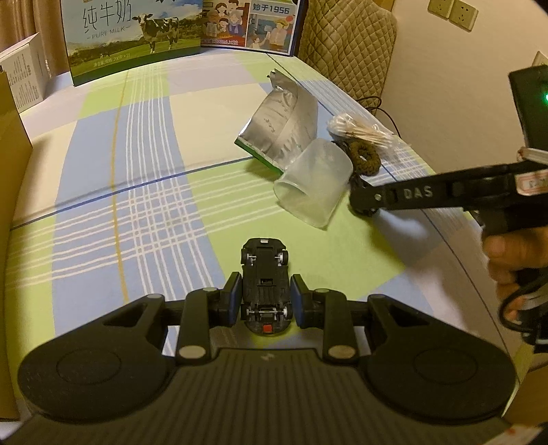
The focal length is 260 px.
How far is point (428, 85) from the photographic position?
2.055ft

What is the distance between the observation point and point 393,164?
11.60 inches

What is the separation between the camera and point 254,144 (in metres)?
0.221

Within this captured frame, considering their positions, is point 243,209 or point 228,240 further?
point 243,209

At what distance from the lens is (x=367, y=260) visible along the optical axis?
0.204 metres

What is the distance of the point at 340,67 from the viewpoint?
656mm

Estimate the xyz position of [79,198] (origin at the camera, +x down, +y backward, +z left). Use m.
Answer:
(-0.018, -0.201, 0.185)

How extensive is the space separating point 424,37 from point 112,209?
0.928 m

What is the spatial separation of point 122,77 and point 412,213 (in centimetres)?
50.4

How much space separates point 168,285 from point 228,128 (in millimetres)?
196

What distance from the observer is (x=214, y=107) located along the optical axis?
0.314 m

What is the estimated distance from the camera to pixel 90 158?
9.19 inches

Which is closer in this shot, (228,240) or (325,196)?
(228,240)

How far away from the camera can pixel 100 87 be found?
13.12 inches

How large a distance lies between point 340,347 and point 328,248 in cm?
14.8

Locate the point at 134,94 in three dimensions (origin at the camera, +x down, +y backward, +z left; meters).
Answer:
(-0.189, -0.322, 0.206)

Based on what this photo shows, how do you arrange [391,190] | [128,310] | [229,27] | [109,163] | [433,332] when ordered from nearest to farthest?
[433,332]
[128,310]
[391,190]
[109,163]
[229,27]

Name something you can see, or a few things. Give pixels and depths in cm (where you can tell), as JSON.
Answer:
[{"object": "small black toy car", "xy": [264, 274], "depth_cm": 15.4}, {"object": "clear plastic cup", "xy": [313, 185]}, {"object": "plaid tablecloth", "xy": [137, 205], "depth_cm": 20.7}]
